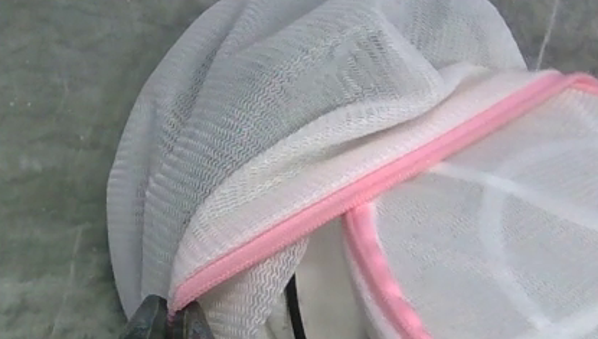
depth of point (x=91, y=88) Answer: 21.4 centimetres.
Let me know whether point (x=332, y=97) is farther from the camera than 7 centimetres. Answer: Yes.
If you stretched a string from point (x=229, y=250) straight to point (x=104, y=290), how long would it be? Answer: I get 9.0 centimetres.
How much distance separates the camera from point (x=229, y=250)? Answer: Close to 13.5 centimetres.
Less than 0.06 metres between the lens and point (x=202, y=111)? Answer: No.
